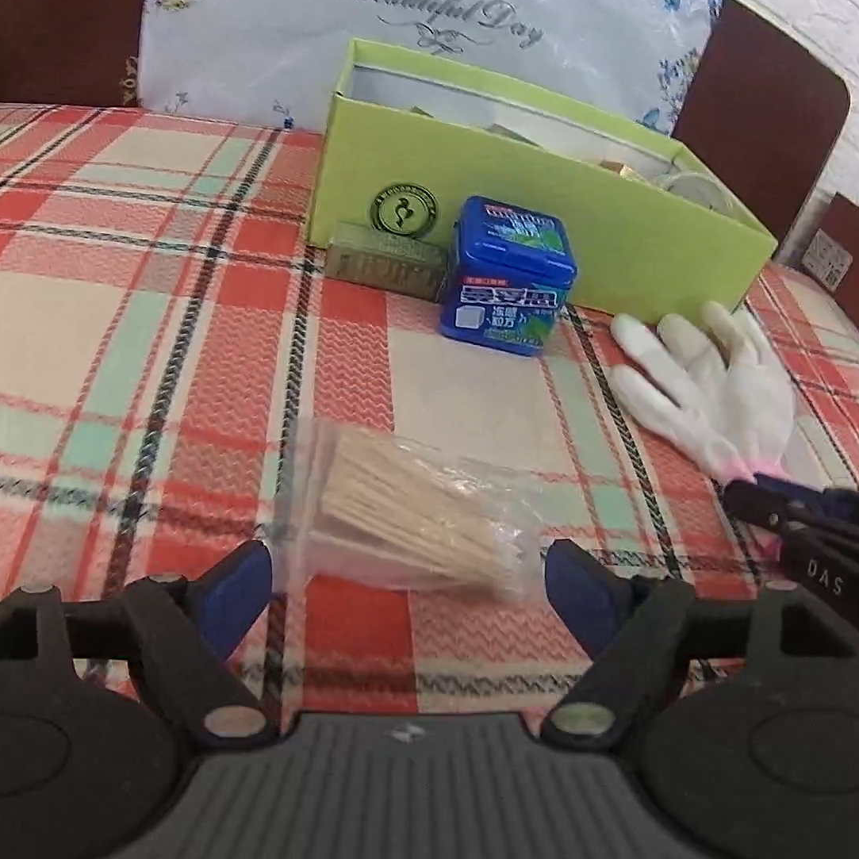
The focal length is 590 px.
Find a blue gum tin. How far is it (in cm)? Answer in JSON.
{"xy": [512, 274], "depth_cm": 25.5}
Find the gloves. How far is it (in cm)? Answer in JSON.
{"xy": [710, 377], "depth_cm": 29.5}
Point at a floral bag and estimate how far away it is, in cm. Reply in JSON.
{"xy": [416, 3], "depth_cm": 38.7}
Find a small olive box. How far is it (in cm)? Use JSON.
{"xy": [388, 261], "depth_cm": 28.5}
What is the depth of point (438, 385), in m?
0.257
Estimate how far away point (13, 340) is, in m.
0.205
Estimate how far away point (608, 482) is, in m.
0.239
